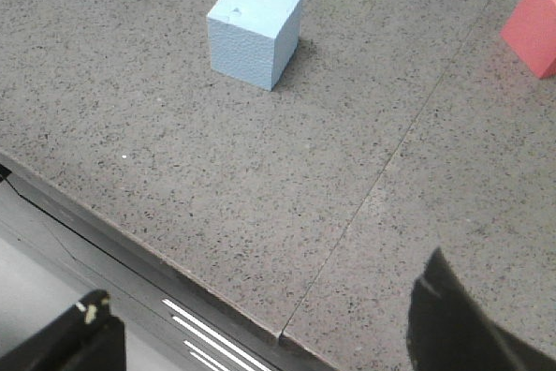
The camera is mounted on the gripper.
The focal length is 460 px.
wrist image vertical delta from the tool axis to the block @ (253, 22): Up: 0.069 m.
the block @ (253, 22) along-axis offset from the jaw tips: 0.286 m.
sideways offset of the block @ (253, 22) from fingertips: Left: 0.006 m.
